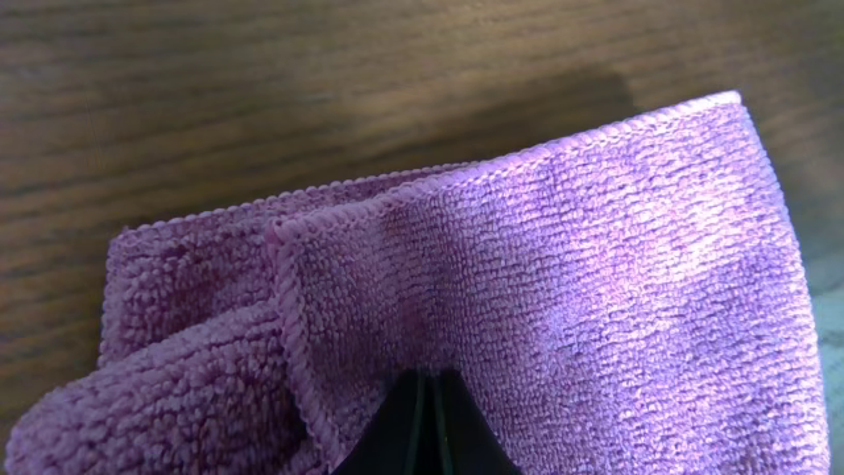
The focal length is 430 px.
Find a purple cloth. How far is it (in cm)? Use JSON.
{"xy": [575, 268], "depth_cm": 9.5}
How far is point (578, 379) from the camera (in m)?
0.094
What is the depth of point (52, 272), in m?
0.087
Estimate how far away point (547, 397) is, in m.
0.094
